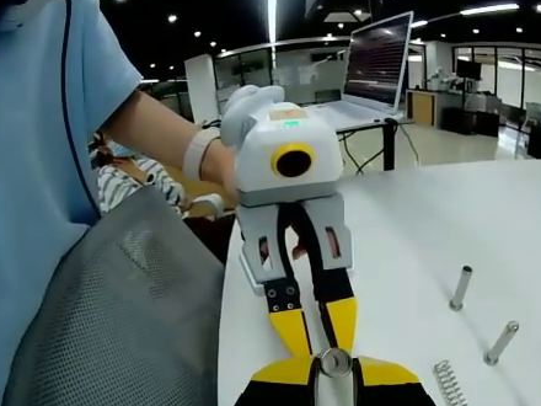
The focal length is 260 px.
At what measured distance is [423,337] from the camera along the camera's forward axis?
0.655ft

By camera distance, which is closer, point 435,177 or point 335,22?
point 435,177

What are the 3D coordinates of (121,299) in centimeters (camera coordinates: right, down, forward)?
(-16.2, 8.9, 22.8)

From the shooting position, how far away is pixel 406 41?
0.40m

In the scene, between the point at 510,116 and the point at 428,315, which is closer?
the point at 428,315

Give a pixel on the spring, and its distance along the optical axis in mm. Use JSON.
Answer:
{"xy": [335, 366], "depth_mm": 105}

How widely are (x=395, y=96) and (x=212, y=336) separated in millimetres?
531

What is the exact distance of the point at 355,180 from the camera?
1.905 ft

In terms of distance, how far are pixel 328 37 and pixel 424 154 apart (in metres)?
4.17

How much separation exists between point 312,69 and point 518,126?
463.2cm

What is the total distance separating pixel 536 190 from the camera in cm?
38.8

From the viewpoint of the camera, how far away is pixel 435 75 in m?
4.14

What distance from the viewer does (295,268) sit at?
0.35 meters

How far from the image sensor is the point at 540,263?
0.706 ft

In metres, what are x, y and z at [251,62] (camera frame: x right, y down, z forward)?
(-0.623, -3.381, 5.645)

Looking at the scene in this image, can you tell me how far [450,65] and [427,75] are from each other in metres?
0.72

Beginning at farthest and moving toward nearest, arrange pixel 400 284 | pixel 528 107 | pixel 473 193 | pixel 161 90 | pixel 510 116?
pixel 161 90
pixel 510 116
pixel 528 107
pixel 473 193
pixel 400 284

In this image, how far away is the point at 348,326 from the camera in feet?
0.47
